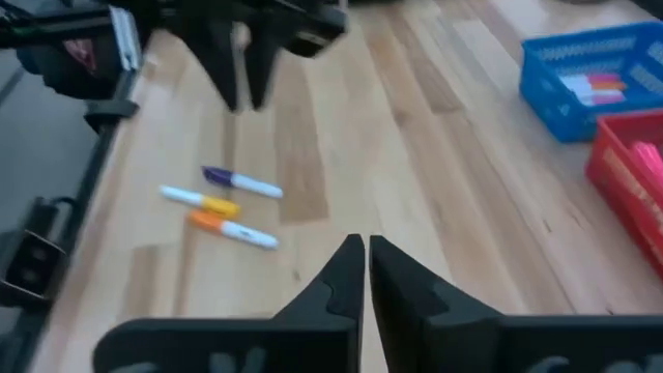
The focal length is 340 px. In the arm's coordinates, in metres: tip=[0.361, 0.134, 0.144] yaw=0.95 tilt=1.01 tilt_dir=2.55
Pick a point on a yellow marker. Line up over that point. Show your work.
Yellow marker: at (224, 207)
Where the gripper would land: (359, 351)
Error right in the image: about -0.117 m
Error up in the image: about 0.118 m
Image right, in the arm's axes = (cos(yaw), sin(yaw)) = (cos(0.95), sin(0.95)) = (0.582, 0.813)
Image up, in the arm's axes = (-sin(yaw), cos(yaw)) = (-0.813, 0.582)
Move = error right * image right + error up * image up = -0.117 * (0.582, 0.813) + 0.118 * (-0.813, 0.582) = (-0.164, -0.026) m
Target = tip + move = (0.361, 0.134) + (-0.164, -0.026) = (0.197, 0.108) m
Distance to move = sqrt((-0.164)^2 + (-0.026)^2) = 0.166 m
Lined up before the move (within 0.02 m)? 0.166 >= 0.02, so no
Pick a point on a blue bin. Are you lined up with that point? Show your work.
Blue bin: at (620, 50)
Where the gripper would land: (359, 351)
Error right in the image: about 0.303 m
Error up in the image: about 0.297 m
Image right, in the arm's axes = (cos(yaw), sin(yaw)) = (cos(0.95), sin(0.95)) = (0.582, 0.813)
Image up, in the arm's axes = (-sin(yaw), cos(yaw)) = (-0.813, 0.582)
Move = error right * image right + error up * image up = 0.303 * (0.582, 0.813) + 0.297 * (-0.813, 0.582) = (-0.065, 0.419) m
Target = tip + move = (0.361, 0.134) + (-0.065, 0.419) = (0.296, 0.553) m
Distance to move = sqrt((-0.065)^2 + 0.419^2) = 0.424 m
Lined up (within 0.02 m)? 0.424 >= 0.02, so no
